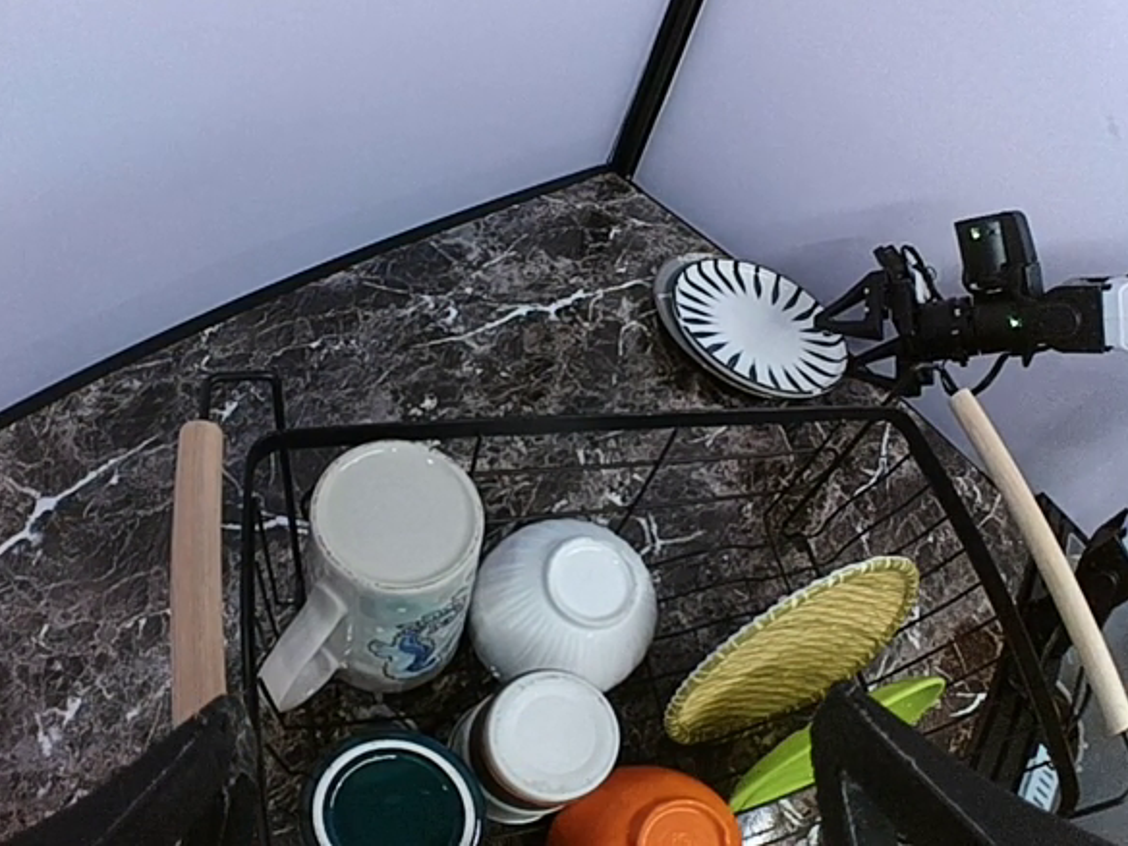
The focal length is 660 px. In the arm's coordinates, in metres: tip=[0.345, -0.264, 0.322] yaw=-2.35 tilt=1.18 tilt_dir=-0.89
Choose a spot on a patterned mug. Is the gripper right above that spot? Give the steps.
Patterned mug: at (396, 518)
Going straight down, the gripper lands at: (416, 828)
Offset right in the picture ≈ -0.021 m
Offset up in the picture ≈ 0.121 m
Picture right, in the arm's axes = (cos(yaw), sin(yaw)) = (cos(-2.35), sin(-2.35)) = (-0.703, -0.711)
Picture up, in the arm's axes = (-sin(yaw), cos(yaw)) = (0.711, -0.703)
Move = offset right · picture right + offset up · picture up = -0.021 · (-0.703, -0.711) + 0.121 · (0.711, -0.703) = (0.101, -0.070) m
New position = tip + move = (0.345, -0.264) + (0.101, -0.070) = (0.446, -0.334) m
Length of the move = √(0.101² + (-0.070)²) = 0.123 m
Lined up (within 0.02 m)? 0.123 ≥ 0.02, so no
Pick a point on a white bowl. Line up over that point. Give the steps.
White bowl: at (564, 599)
Going straight down, the gripper lands at: (416, 828)
Offset right in the picture ≈ 0.074 m
Offset up in the picture ≈ 0.127 m
Picture right, in the arm's axes = (cos(yaw), sin(yaw)) = (cos(-2.35), sin(-2.35)) = (-0.703, -0.711)
Picture up, in the arm's axes = (-sin(yaw), cos(yaw)) = (0.711, -0.703)
Move = offset right · picture right + offset up · picture up = 0.074 · (-0.703, -0.711) + 0.127 · (0.711, -0.703) = (0.038, -0.142) m
New position = tip + move = (0.345, -0.264) + (0.038, -0.142) = (0.383, -0.406) m
Length of the move = √(0.038² + (-0.142)²) = 0.147 m
Already lined up (within 0.02 m)? 0.147 ≥ 0.02, so no
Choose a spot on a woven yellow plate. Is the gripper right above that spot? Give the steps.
Woven yellow plate: at (827, 628)
Going straight down, the gripper lands at: (416, 828)
Offset right in the picture ≈ 0.243 m
Offset up in the picture ≈ 0.111 m
Picture right, in the arm's axes = (cos(yaw), sin(yaw)) = (cos(-2.35), sin(-2.35)) = (-0.703, -0.711)
Picture up, in the arm's axes = (-sin(yaw), cos(yaw)) = (0.711, -0.703)
Move = offset right · picture right + offset up · picture up = 0.243 · (-0.703, -0.711) + 0.111 · (0.711, -0.703) = (-0.092, -0.251) m
New position = tip + move = (0.345, -0.264) + (-0.092, -0.251) = (0.253, -0.515) m
Length of the move = √((-0.092)² + (-0.251)²) = 0.267 m
Lined up (within 0.02 m)? 0.267 ≥ 0.02, so no
